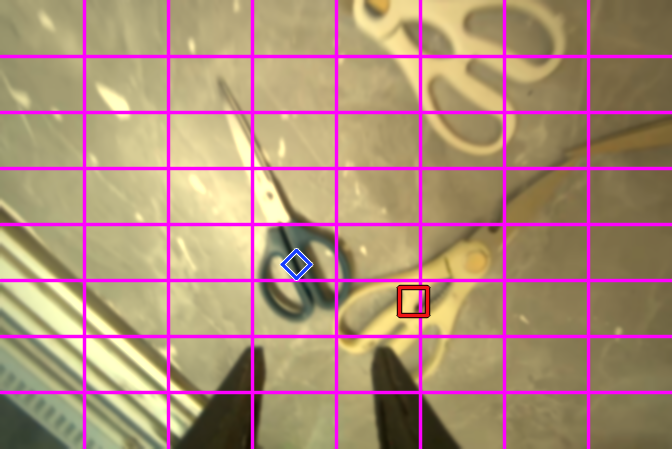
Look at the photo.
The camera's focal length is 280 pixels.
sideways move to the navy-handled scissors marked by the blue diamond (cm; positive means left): 1.3
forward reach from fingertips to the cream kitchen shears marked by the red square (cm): 8.9
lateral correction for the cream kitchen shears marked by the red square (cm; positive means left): -7.2
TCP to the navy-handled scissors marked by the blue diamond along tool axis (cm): 10.4
